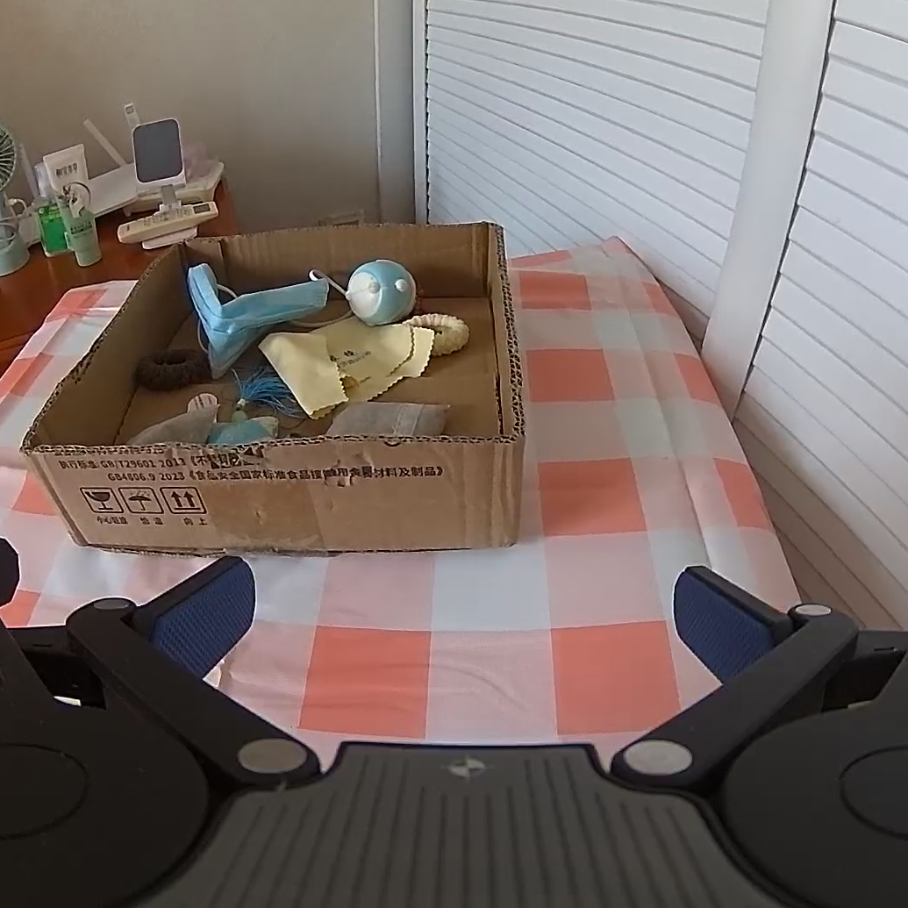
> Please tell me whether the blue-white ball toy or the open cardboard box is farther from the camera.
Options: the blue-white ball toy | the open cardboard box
the blue-white ball toy
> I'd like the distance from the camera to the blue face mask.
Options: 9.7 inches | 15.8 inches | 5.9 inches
15.8 inches
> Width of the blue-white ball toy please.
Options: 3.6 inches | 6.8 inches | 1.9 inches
1.9 inches
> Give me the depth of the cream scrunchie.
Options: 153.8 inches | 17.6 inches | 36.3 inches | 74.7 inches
17.6 inches
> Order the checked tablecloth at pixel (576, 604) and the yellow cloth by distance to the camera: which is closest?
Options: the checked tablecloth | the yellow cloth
the checked tablecloth
